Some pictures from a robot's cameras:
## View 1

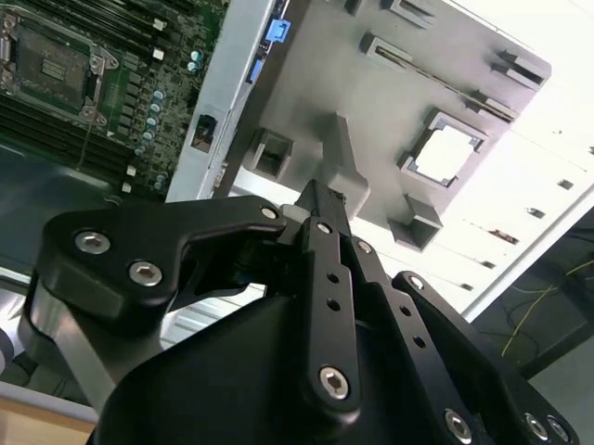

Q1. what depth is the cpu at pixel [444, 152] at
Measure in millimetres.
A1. 342 mm.

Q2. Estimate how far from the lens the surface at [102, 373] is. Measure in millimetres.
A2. 63 mm.

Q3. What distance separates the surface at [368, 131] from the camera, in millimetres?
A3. 349 mm.

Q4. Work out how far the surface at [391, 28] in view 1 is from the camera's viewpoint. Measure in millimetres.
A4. 302 mm.

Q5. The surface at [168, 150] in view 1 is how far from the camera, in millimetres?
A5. 353 mm.

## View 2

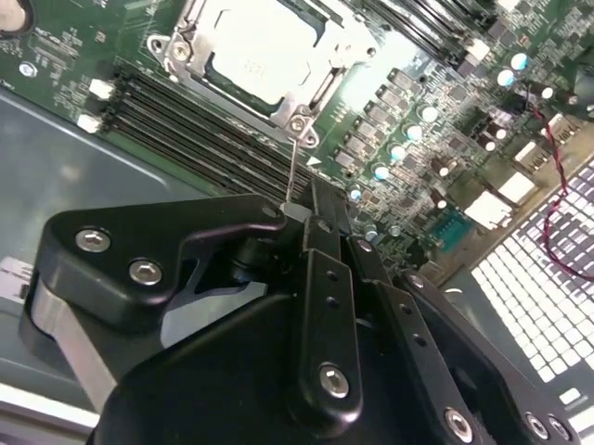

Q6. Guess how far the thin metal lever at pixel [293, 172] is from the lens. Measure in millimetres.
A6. 218 mm.

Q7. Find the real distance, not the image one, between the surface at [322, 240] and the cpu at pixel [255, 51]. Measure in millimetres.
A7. 116 mm.

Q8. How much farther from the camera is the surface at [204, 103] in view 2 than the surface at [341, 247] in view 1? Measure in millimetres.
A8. 75 mm.

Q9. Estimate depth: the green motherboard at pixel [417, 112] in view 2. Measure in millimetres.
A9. 205 mm.

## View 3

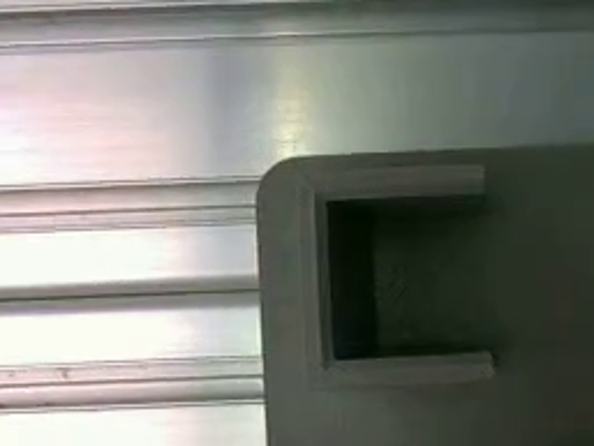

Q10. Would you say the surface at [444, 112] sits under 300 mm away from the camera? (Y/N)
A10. Y.

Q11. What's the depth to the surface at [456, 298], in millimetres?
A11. 193 mm.

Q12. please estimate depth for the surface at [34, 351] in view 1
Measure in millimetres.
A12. 79 mm.

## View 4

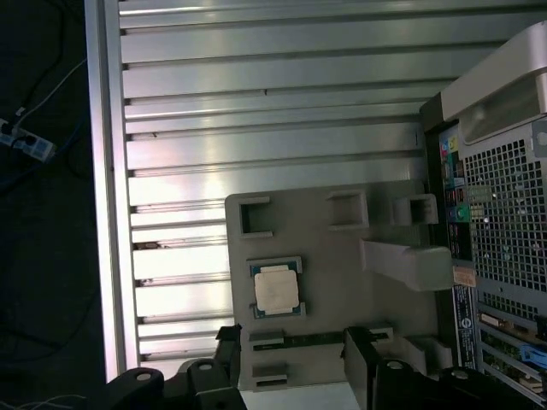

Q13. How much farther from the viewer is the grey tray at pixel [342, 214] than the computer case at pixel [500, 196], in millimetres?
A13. 88 mm.

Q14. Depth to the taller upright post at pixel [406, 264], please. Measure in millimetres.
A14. 232 mm.

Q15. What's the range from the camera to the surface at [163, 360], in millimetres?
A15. 358 mm.

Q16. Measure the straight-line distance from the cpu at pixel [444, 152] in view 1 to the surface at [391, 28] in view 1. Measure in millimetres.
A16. 121 mm.

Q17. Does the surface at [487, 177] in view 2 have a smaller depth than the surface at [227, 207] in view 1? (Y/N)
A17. N.

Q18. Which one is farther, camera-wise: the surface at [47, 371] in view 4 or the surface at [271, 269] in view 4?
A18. The surface at [47, 371] in view 4.

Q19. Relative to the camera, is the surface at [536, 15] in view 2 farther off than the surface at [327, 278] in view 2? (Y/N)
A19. Y.

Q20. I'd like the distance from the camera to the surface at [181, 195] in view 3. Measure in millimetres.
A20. 212 mm.

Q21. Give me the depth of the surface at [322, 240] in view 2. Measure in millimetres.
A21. 113 mm.

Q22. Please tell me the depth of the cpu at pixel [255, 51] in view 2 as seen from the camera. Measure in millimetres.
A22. 181 mm.

